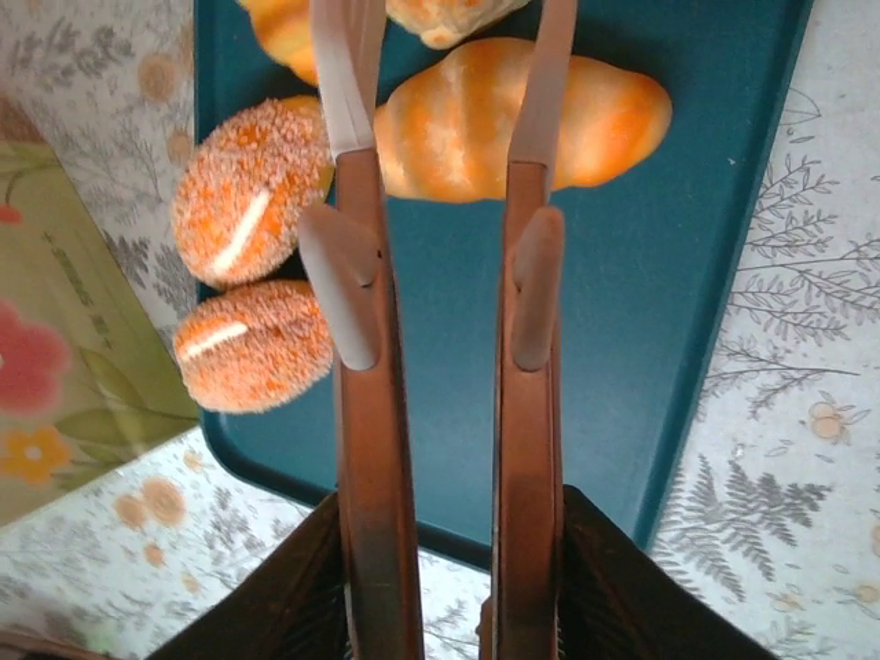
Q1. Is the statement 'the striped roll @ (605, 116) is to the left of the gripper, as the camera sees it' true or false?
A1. false

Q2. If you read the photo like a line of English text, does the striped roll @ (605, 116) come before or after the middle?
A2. after

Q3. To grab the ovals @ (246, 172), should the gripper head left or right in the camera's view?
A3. left

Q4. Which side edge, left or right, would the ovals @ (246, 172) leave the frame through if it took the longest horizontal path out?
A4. right

